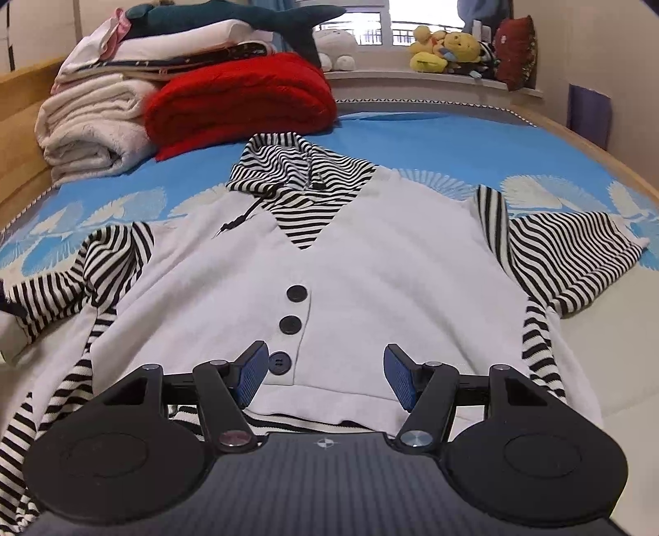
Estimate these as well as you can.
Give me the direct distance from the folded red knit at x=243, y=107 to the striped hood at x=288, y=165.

approx. 14.7 inches

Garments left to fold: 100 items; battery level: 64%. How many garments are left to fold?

There are 100 items left to fold.

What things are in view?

A hooded top on a bed, a pile of folded fabrics, some plush toys by a window, and a black gripper.

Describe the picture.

A white top with a patterned hood and dark buttons is laid out on a bed in front of a black two-jawed gripper, with folded fabrics and plush toys behind it.

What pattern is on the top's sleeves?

The sleeves have black and white stripes.

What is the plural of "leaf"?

Leaves

